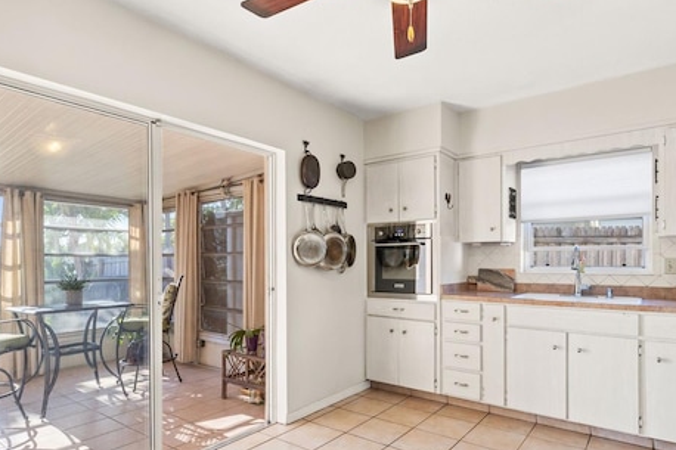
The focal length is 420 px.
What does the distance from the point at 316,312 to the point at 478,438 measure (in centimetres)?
154

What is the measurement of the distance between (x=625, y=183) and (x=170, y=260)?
11.6 feet

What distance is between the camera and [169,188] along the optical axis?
4.88 m

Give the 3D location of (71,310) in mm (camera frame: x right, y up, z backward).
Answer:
(-1375, -451, -2217)

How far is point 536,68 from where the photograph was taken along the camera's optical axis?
2.95 metres

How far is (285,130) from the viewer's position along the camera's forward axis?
3255 mm

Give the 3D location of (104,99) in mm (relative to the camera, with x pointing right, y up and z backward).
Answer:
(-1190, 632, -2258)

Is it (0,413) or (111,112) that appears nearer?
(0,413)

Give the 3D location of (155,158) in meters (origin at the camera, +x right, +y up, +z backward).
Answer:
(-1.06, 0.38, -2.54)

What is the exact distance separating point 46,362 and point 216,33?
2.00 metres

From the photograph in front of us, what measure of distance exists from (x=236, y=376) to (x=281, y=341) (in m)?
0.89

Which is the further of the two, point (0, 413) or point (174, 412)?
point (174, 412)

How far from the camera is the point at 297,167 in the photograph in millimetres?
3361

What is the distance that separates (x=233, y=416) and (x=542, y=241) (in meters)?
3.02

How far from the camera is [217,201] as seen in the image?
16.4 feet

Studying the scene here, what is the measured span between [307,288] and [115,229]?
4.85 ft

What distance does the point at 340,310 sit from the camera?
3650 millimetres

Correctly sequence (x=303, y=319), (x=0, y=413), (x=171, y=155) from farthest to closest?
1. (x=171, y=155)
2. (x=303, y=319)
3. (x=0, y=413)

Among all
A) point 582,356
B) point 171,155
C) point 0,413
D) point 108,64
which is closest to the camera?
point 0,413

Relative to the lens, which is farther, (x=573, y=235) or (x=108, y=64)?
(x=573, y=235)

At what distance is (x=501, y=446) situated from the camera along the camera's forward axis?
2.64 m

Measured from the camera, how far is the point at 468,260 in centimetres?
395

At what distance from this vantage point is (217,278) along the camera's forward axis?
16.8ft
